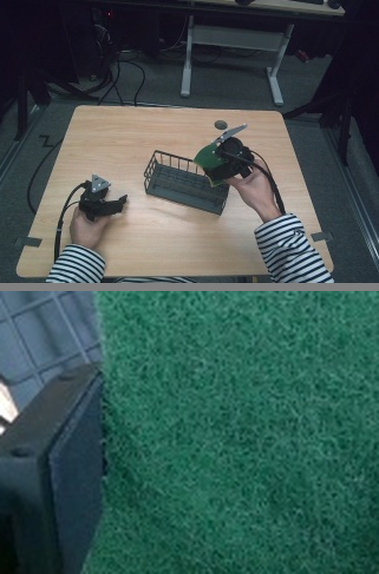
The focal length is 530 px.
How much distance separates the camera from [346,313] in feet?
0.241

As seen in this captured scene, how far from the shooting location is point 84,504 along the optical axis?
0.079m

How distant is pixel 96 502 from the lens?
0.083 m

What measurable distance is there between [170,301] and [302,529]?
0.126 feet

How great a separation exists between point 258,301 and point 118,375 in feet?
0.076

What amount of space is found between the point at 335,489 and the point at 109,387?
0.123 feet

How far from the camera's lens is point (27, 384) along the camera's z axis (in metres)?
0.215

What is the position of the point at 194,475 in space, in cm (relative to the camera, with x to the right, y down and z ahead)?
(0.1, 0.6, 7.9)

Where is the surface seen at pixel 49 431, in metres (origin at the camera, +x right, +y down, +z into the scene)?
(-0.018, 0.000, 0.072)

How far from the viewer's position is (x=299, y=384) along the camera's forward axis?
76 millimetres

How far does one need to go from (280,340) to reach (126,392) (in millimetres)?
24

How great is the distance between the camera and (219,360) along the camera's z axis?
0.250ft

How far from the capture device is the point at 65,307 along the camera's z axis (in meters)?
0.228

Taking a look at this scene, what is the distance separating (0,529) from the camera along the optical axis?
69mm

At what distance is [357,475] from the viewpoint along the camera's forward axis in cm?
7.7

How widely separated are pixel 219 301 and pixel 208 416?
17 millimetres

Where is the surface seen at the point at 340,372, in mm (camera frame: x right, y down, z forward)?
(22, -9, 75)
